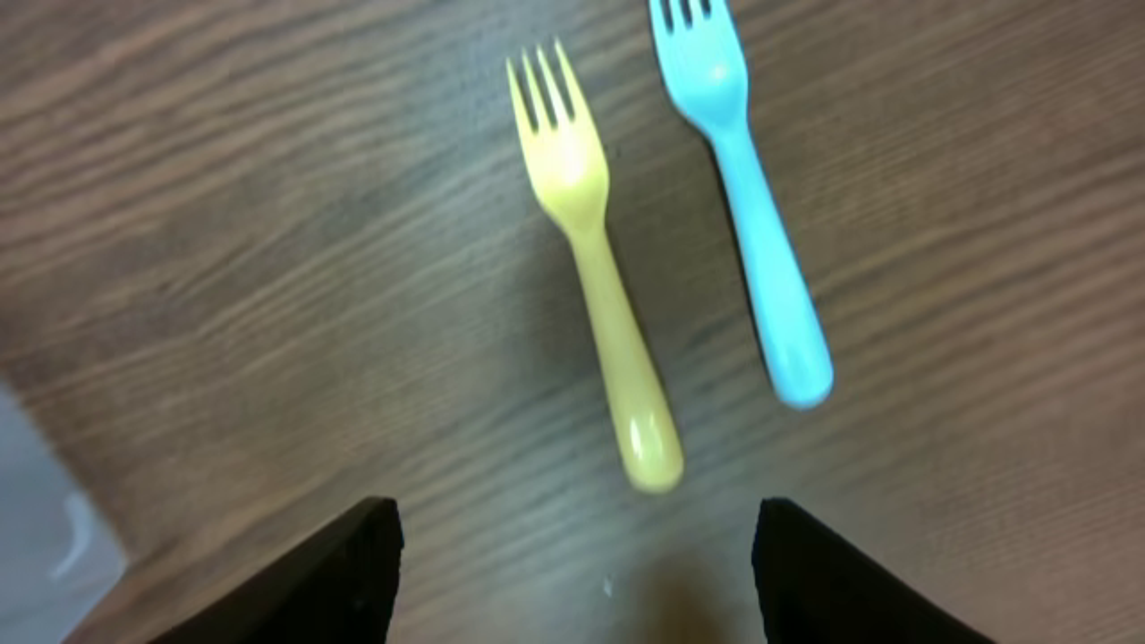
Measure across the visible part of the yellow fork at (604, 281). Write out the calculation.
Actual size ≈ 14.1 cm
Endpoints: (550, 115), (672, 485)
Apparent size = √((672 − 550)² + (485 − 115)²) = 390 px
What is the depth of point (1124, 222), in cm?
19.9
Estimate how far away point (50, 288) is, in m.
0.208
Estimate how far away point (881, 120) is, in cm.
19.1
